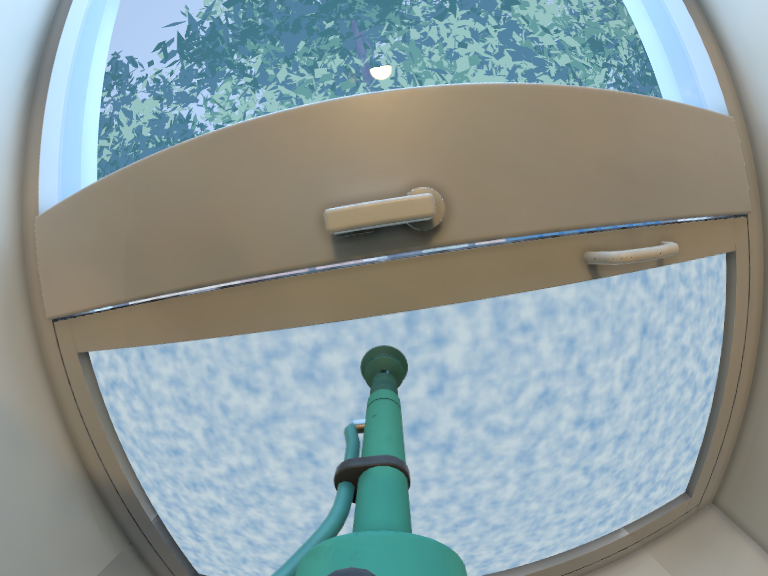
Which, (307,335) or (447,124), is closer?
(447,124)

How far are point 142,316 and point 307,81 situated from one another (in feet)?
15.52

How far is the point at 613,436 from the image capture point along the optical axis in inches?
9.65

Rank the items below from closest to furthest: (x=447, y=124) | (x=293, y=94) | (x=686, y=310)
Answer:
(x=447, y=124) → (x=686, y=310) → (x=293, y=94)

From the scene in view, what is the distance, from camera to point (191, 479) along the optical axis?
0.26 m

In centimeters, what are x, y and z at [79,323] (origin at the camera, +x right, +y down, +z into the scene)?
(-29.0, 3.4, 22.0)

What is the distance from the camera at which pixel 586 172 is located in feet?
0.63

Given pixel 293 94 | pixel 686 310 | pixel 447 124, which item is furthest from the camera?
pixel 293 94

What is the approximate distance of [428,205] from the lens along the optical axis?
17.7 cm

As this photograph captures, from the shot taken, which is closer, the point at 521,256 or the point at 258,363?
the point at 521,256

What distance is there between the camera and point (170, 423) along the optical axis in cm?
24.7

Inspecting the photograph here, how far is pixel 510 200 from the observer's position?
0.20 m

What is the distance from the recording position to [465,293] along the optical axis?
0.21m

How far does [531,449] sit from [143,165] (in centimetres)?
39.4

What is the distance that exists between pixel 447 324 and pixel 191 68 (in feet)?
17.72

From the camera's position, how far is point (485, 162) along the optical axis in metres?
0.19

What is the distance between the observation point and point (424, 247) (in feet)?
0.66

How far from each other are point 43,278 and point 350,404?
1.097ft

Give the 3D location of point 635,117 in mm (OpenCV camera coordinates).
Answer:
(201, -136, 186)

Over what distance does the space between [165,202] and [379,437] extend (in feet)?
0.70

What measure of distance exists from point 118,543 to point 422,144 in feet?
1.85

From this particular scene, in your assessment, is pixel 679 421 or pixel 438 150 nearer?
pixel 438 150

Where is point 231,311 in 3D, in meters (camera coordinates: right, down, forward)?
(-0.107, 0.017, 0.216)
